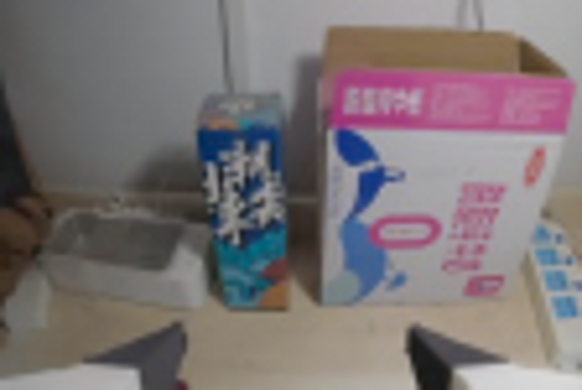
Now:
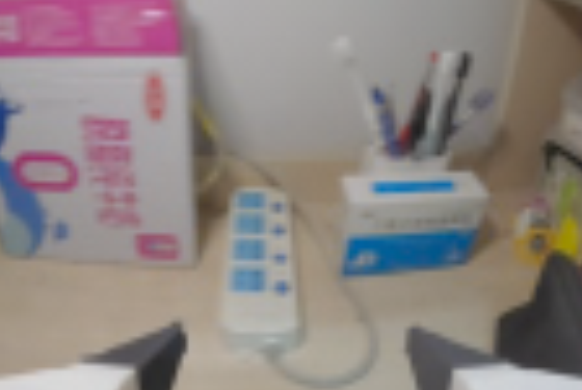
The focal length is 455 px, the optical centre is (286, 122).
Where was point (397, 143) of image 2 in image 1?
out of view
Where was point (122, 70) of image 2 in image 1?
[515, 144]
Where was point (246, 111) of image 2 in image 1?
hidden
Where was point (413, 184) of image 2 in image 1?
out of view
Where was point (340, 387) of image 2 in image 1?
out of view
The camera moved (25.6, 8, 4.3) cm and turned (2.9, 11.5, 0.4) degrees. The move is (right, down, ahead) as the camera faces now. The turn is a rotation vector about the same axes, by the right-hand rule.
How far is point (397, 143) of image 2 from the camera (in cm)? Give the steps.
Match in image 1: out of view, so can't triangulate
Estimated depth ≈ 44.7 cm
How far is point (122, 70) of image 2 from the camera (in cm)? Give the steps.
Match in image 1: (515, 144)
Lens distortion: too large to triangulate
Estimated depth ≈ 34.9 cm
